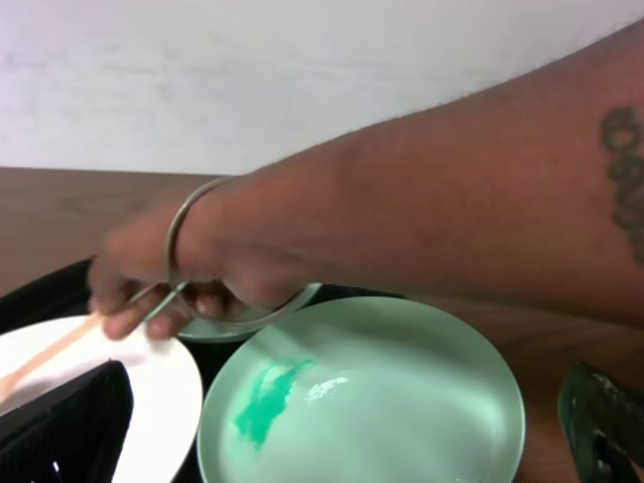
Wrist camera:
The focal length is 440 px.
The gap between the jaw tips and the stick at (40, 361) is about 11.3 in.
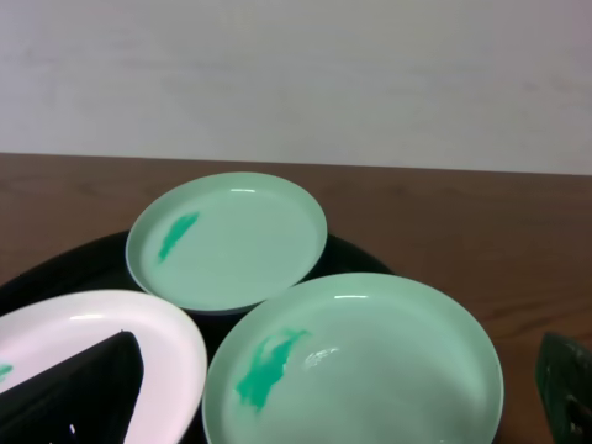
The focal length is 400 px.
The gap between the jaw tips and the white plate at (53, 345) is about 11.3 in.
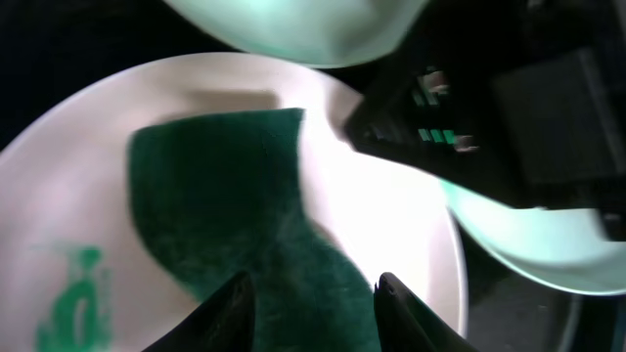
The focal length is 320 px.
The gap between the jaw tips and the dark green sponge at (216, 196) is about 2.1 in.
